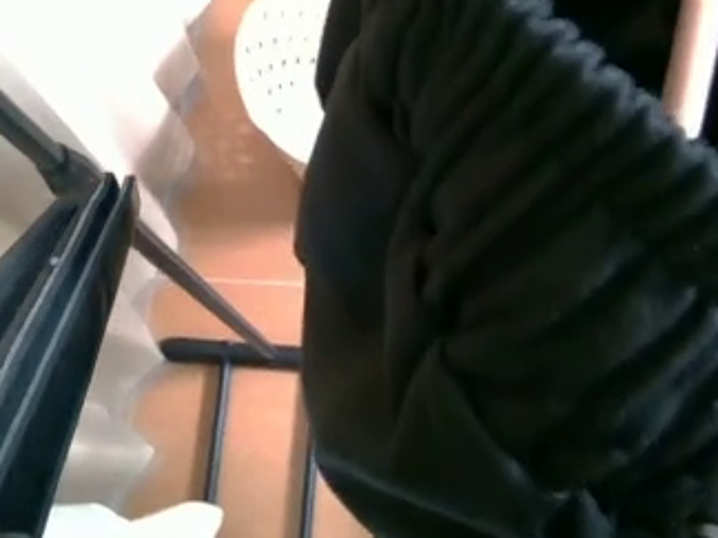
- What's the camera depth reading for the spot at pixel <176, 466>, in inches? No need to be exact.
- 49 inches
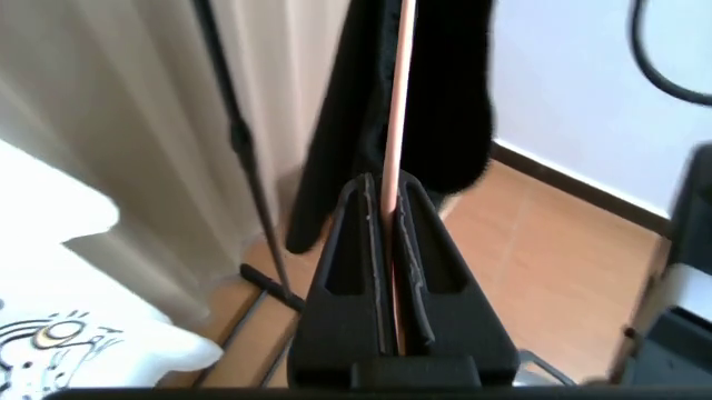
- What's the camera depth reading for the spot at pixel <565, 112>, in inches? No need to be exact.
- 50 inches
